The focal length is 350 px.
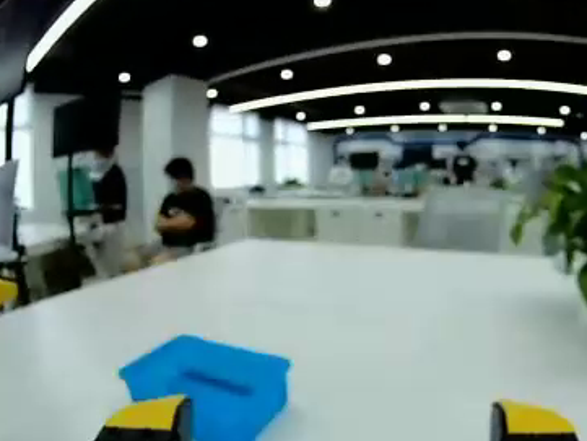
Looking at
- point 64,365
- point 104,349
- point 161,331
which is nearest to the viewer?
point 64,365

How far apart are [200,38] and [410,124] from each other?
3.034 meters

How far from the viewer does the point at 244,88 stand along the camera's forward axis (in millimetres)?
4849

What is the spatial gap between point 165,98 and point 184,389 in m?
3.746

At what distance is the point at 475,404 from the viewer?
0.986 ft

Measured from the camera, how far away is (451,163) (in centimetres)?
436.6

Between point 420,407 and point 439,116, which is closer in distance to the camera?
point 420,407

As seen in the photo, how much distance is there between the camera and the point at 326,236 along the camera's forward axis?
2.872m

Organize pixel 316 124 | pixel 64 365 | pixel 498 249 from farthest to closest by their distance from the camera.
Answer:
pixel 316 124 → pixel 498 249 → pixel 64 365

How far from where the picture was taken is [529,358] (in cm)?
36.5

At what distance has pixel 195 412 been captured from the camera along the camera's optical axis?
0.906ft

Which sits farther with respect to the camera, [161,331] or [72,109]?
[72,109]

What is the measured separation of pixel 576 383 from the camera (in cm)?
28.2

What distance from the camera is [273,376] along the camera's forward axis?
0.315 metres

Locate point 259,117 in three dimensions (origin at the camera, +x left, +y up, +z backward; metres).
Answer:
(0.530, 1.518, -4.954)

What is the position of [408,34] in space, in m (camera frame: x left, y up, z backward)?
(-1.196, 2.055, -3.223)

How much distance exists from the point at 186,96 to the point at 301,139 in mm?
1849

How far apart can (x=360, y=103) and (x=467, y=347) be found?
458.0 cm

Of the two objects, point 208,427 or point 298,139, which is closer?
point 208,427

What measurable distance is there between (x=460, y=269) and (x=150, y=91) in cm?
384.0

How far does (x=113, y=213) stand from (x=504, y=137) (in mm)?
4759

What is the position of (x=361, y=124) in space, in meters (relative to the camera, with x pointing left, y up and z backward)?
(-0.970, 1.408, -4.816)

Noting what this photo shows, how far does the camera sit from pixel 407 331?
500mm
